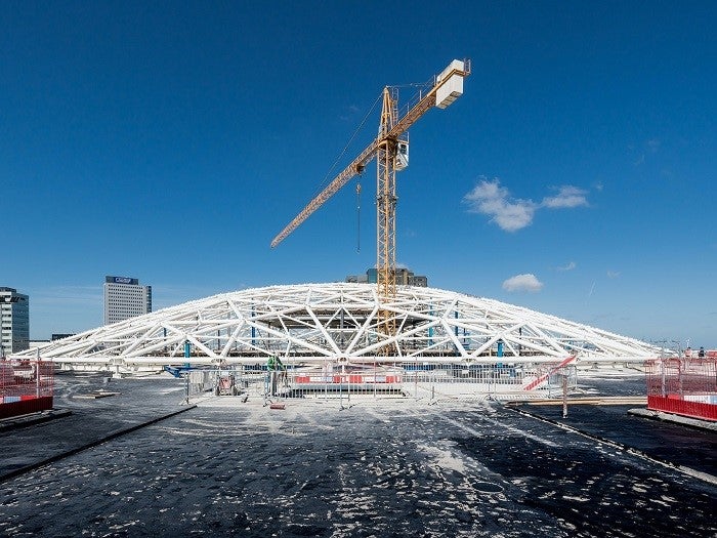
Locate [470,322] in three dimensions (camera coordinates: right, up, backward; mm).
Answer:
(8564, -4067, -34844)

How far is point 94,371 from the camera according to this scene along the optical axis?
40.1 metres

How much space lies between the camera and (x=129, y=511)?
6867mm

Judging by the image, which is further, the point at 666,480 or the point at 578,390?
the point at 578,390

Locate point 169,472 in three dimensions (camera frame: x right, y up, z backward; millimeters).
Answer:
(-3695, -3985, -8922)

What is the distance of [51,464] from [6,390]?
10833mm

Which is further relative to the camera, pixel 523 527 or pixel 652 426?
pixel 652 426

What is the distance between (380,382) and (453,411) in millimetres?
6325

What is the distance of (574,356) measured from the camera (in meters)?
28.7

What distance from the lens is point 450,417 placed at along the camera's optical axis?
15398 mm

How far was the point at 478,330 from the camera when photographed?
30.7 meters

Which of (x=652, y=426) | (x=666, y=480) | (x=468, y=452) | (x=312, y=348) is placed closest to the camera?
(x=666, y=480)

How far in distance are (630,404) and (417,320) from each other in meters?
25.2

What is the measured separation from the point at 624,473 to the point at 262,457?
7315 mm

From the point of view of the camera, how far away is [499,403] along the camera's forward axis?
18875 millimetres

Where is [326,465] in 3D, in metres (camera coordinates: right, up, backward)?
(-0.67, -4.06, -9.41)

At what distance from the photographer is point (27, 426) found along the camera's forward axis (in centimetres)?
1402

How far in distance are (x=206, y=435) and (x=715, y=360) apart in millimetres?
15581

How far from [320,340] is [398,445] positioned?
3631 centimetres

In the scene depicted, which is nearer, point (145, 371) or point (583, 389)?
point (583, 389)

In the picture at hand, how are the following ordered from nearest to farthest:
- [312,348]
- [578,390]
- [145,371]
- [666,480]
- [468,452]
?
[666,480] < [468,452] < [578,390] < [312,348] < [145,371]

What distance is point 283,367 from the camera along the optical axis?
24469 mm

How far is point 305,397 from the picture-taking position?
2077cm
